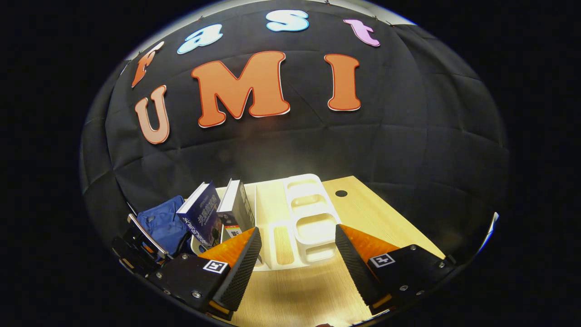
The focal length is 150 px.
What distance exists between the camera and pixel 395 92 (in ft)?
1.61

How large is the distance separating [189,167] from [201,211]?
1.371 feet

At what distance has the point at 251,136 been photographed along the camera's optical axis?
1.735 feet

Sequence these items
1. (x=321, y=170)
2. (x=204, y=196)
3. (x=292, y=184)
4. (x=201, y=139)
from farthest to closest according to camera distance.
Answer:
(x=321, y=170) → (x=201, y=139) → (x=292, y=184) → (x=204, y=196)

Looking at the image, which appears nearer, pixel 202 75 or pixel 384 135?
pixel 202 75

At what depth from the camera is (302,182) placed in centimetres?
41.1

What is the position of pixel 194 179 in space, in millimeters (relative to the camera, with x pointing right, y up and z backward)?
(-476, -69, -597)

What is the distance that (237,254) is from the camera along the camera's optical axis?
89 mm

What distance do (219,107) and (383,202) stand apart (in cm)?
75.0

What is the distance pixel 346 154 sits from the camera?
0.64m

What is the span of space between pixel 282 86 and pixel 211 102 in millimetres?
268

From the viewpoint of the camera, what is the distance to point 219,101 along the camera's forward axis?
42.9 cm

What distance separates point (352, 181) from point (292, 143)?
0.37 m

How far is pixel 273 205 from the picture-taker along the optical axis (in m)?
0.44

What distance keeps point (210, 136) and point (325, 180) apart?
57.1 centimetres

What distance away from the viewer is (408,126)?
0.56 meters

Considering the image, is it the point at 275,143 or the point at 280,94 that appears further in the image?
the point at 275,143

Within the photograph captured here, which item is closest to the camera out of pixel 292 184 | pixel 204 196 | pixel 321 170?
pixel 204 196

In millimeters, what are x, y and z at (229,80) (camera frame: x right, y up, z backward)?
(-219, 348, -393)

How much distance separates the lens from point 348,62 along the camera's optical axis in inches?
16.42

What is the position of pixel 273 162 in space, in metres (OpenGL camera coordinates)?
(-0.075, 0.021, -0.602)

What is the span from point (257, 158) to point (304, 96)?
1.099ft
